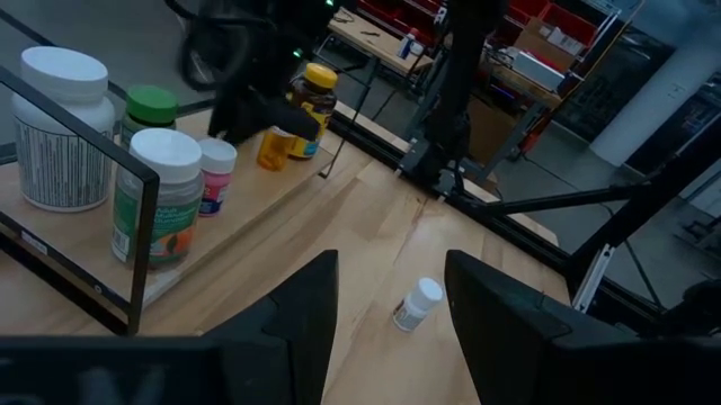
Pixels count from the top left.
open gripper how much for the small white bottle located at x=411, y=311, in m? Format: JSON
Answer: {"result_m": 0.03}
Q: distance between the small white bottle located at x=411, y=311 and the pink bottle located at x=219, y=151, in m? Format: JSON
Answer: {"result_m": 0.29}
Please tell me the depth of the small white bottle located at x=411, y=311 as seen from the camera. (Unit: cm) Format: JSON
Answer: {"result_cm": 44}
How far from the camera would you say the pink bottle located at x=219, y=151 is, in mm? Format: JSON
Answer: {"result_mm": 368}
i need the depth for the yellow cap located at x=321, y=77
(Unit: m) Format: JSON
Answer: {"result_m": 0.51}
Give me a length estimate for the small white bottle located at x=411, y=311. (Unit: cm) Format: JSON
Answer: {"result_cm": 7}
